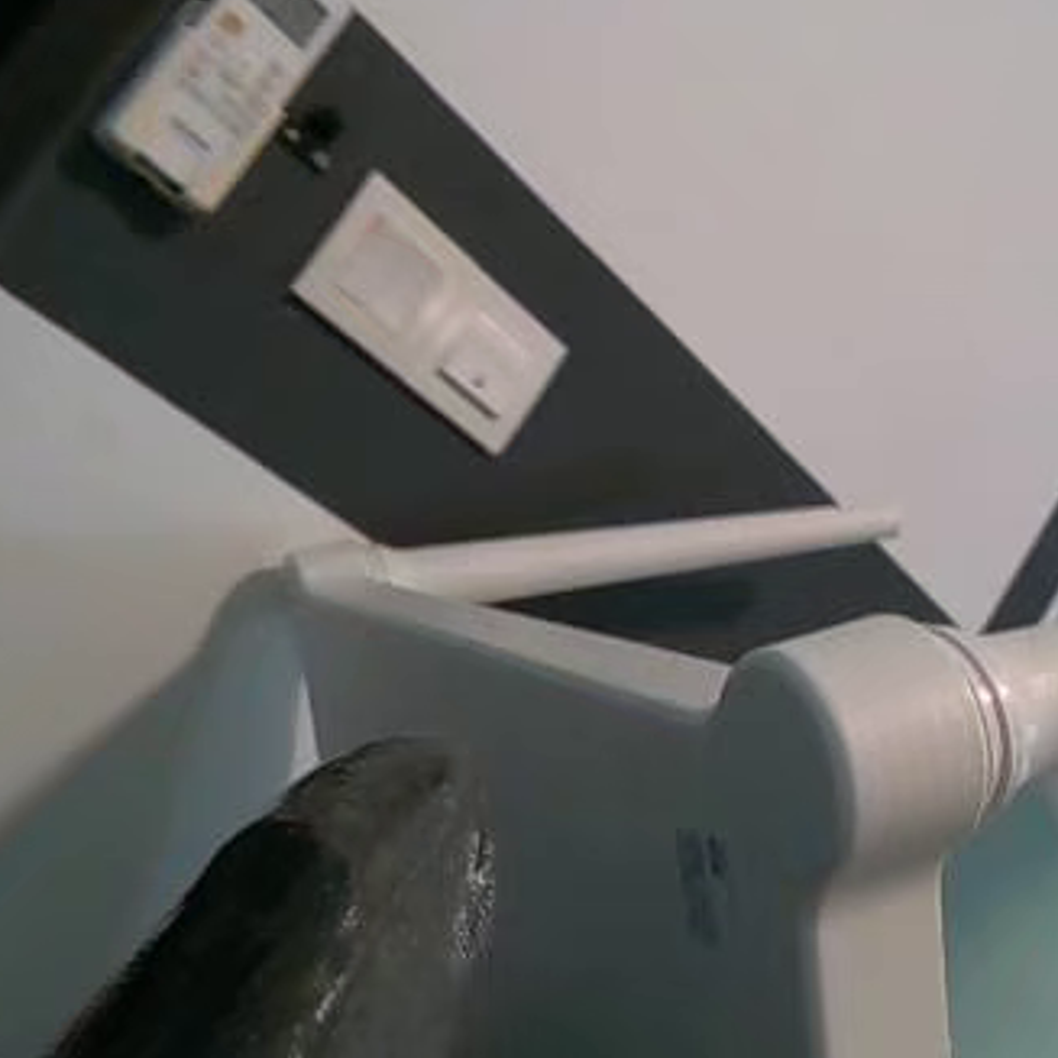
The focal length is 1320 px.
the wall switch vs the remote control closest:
The remote control.
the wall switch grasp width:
73 millimeters.
